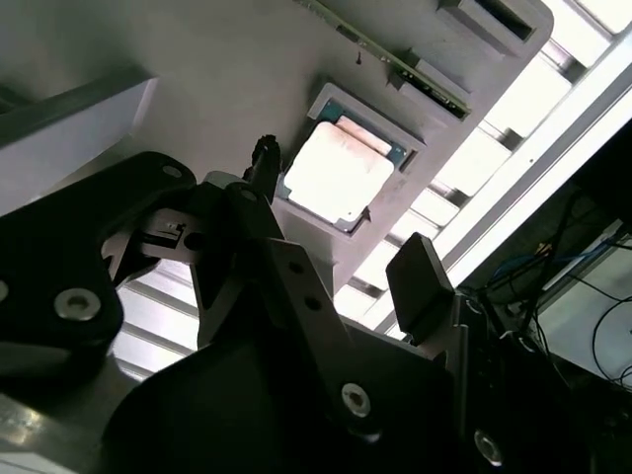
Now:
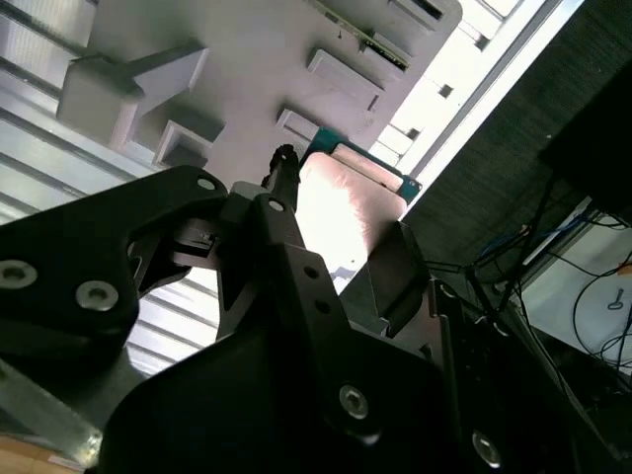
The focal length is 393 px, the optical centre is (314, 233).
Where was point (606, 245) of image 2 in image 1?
[629, 268]
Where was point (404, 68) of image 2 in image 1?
[461, 115]
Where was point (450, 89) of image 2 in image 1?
[518, 138]
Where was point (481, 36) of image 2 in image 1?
[572, 61]
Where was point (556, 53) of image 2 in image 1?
hidden
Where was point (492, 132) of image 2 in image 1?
hidden
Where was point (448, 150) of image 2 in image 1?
[508, 220]
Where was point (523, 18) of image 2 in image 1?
out of view
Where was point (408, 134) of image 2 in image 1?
[450, 197]
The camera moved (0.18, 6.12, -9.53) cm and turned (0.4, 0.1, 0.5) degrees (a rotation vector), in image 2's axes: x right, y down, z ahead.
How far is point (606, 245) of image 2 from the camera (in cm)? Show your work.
In image 1: (629, 268)
Lens distortion: small
Corrected for the turn = (629, 268) rotated by (-0.4, -0.1, -0.5) degrees = (628, 268)
Disparity in y = 268 - 245 = 23 px
Pixels from centre = 268 - 233 = 35 px
Depth = (focal length * move down - pixels from centre * move ahead) / disparity = (393 * 6.12 - 35 * (-9.53)) / 23 = (2405.16 - (-333.55)) / 23 = 2738.71 / 23 = 119.1 cm
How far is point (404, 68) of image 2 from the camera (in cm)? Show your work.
In image 1: (461, 115)
Lens distortion: small
Corrected for the turn = (461, 115) rotated by (-0.4, -0.1, -0.5) degrees = (459, 117)
Disparity in x = 459 - 404 = 55 px
Pixels from centre = 459 - 314 = 145 px
Depth = (focal length * move right - pixels from centre * move ahead) / disparity = (393 * 0.18 - 145 * (-9.53)) / 55 = (70.74 - (-1381.85)) / 55 = 1452.59 / 55 = 26.4 cm
